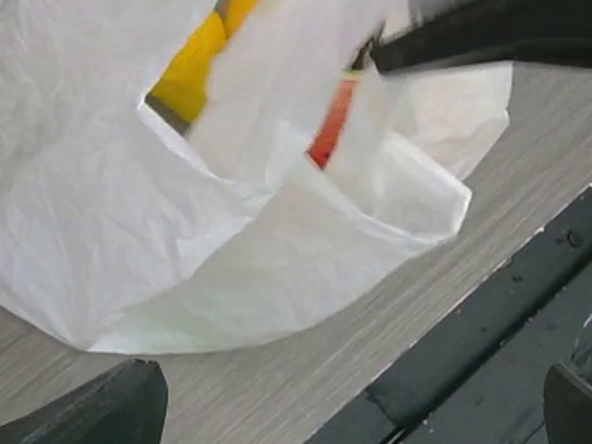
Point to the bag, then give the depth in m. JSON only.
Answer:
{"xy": [74, 203], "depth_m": 0.282}

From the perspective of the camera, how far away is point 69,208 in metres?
0.287

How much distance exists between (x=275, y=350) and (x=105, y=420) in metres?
0.319

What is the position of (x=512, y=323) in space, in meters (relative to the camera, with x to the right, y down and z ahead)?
(0.157, 0.073, 0.473)

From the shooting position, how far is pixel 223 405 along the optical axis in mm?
419

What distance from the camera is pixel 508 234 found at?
477mm

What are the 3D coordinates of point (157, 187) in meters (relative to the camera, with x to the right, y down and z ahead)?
(-0.047, -0.011, 0.239)

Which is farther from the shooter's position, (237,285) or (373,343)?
(373,343)

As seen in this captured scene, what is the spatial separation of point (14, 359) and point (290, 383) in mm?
165

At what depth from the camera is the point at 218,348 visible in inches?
15.18

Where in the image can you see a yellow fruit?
(191, 62)

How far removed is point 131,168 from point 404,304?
25.7cm

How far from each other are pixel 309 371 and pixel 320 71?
275 mm

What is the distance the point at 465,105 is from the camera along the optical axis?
1.143ft

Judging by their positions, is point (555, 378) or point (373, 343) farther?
point (373, 343)

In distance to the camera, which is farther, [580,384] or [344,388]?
[344,388]

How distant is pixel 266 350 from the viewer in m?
0.431

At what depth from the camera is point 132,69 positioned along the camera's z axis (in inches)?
8.86

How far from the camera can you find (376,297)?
452 millimetres
